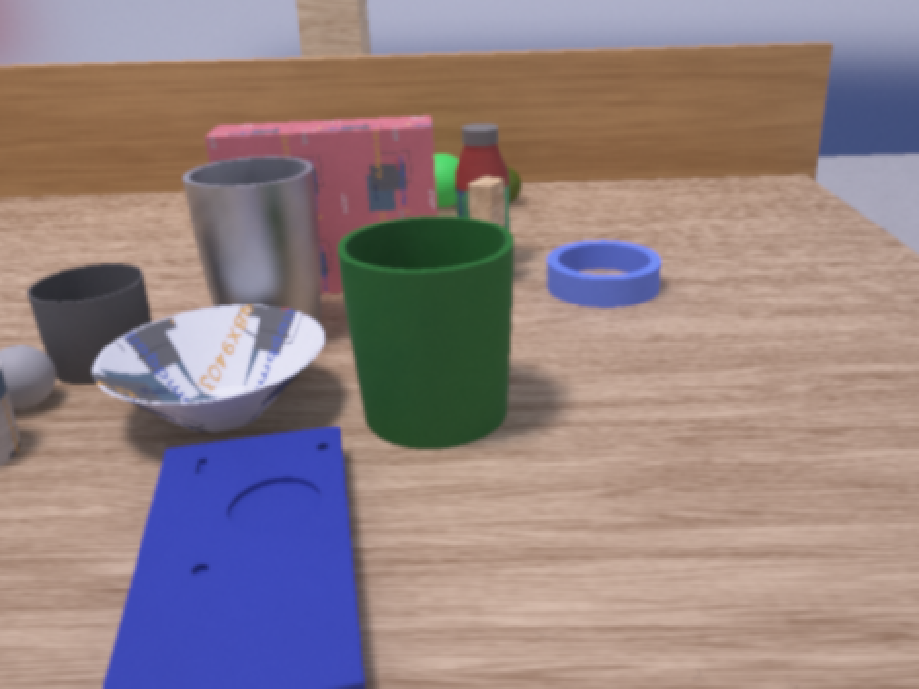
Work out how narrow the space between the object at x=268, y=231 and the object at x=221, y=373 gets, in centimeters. 0.5 centimeters
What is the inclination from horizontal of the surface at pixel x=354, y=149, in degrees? 90°
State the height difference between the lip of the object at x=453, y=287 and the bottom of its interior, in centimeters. 10.5 centimeters
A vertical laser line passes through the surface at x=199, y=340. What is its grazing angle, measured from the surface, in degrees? 44°
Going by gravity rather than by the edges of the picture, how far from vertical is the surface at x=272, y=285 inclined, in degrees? 4°
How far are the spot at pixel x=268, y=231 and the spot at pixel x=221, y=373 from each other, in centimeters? 9.8 centimeters
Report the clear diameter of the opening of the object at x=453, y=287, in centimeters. 9.1 centimeters
